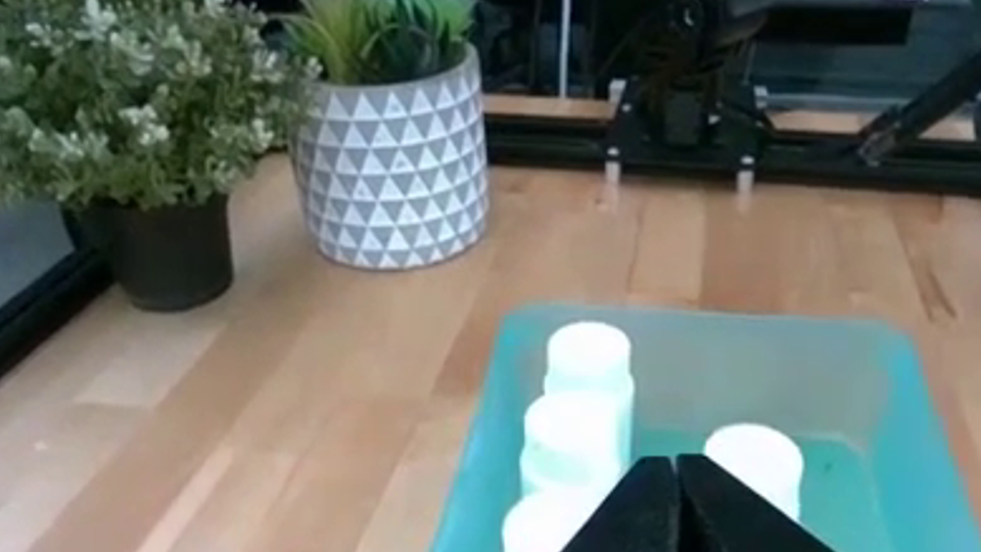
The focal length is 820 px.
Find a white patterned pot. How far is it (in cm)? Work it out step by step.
Location: (389, 152)
Opposite edges: (301, 189), (486, 150)
Size in pixels = √((486 - 301)² + (189 - 150)²) = 189 px
Actual size ≈ 12.5 cm
Distance from the camera = focal length · actual size / size in pixels = 820 · 12.5 / 189 = 54.2 cm
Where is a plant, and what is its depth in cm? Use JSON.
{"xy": [102, 84], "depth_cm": 39.2}
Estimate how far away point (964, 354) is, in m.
0.481
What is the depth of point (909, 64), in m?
1.005
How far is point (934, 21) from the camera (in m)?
0.975
